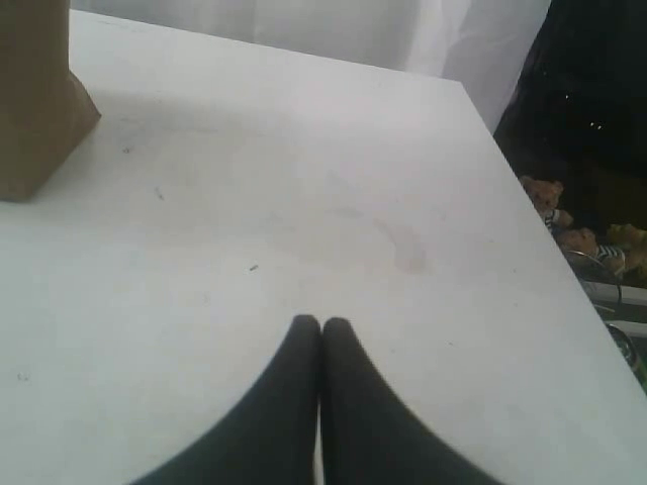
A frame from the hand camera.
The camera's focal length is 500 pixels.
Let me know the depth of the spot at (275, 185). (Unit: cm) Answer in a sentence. It's roughly 42.3 centimetres from the lens.
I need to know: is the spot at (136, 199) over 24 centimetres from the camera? Yes.
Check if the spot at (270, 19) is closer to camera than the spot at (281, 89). No.
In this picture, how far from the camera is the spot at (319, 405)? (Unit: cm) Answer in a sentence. I'd say 10.1 centimetres.
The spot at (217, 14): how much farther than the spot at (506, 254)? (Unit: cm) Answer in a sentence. The spot at (217, 14) is 29.5 centimetres farther back.
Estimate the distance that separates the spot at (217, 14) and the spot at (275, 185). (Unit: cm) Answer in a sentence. It comes to 39.2 centimetres.
